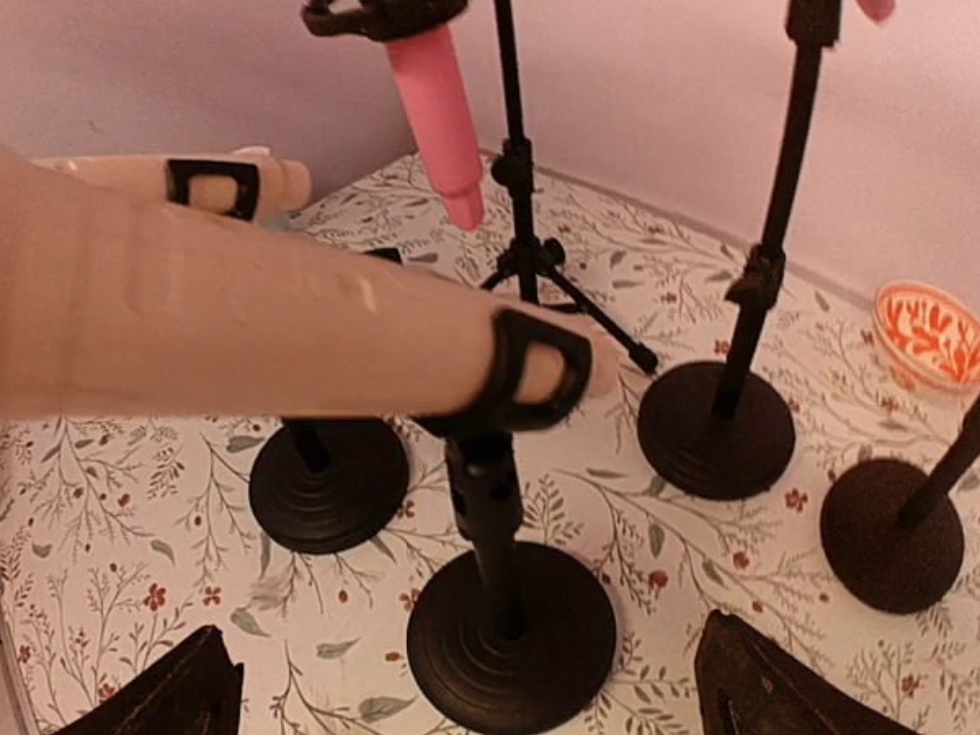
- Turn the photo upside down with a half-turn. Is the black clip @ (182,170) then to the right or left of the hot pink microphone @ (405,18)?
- right
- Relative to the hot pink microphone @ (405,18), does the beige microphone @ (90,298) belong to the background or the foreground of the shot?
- the foreground
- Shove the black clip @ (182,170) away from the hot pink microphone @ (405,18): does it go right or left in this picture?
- left
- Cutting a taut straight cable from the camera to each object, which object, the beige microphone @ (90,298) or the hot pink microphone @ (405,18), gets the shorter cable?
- the beige microphone
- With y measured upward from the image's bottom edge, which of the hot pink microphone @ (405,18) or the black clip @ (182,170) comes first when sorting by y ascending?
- the black clip
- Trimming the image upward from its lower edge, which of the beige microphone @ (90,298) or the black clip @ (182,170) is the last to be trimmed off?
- the black clip
